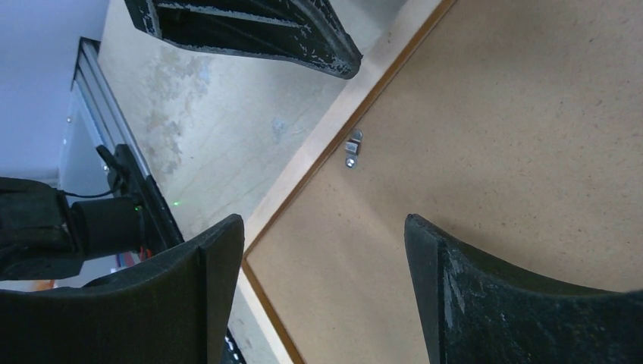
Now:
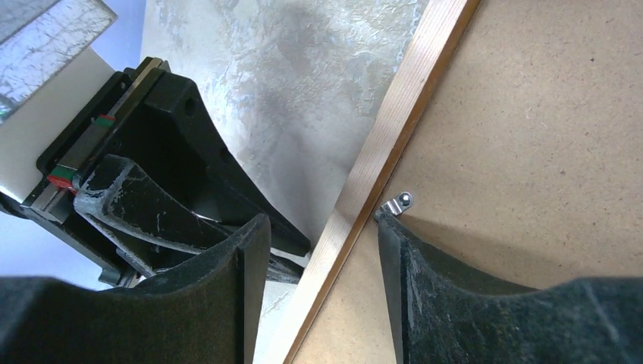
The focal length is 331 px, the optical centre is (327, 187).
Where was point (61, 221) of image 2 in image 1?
moved
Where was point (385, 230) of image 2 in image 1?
on the gripper
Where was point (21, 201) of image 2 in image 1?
moved
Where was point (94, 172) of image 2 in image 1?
moved
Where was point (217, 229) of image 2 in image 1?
moved
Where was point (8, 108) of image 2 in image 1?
out of view
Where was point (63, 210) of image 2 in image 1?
moved
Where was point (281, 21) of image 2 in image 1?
out of view
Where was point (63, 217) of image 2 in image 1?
moved
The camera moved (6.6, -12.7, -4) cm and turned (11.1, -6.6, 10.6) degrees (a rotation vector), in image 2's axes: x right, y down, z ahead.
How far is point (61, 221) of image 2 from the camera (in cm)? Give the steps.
Match in image 1: it moved, so can't triangulate
Depth ~ 11.4 cm
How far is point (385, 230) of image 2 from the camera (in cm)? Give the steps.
Match in image 1: it moves with the camera, so can't triangulate
Depth ~ 13.0 cm
